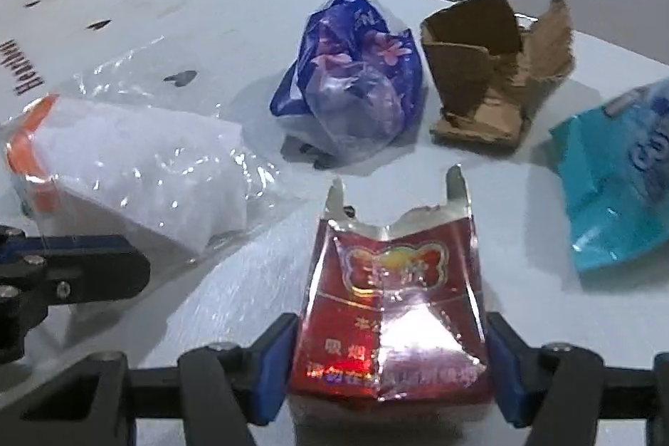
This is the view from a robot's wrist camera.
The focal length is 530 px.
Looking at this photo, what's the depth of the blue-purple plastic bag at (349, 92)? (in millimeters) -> In camera coordinates, the blue-purple plastic bag at (349, 92) has a depth of 251 millimeters.
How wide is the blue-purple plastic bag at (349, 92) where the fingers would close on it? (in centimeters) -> The real-world width of the blue-purple plastic bag at (349, 92) is close to 7.2 centimeters.
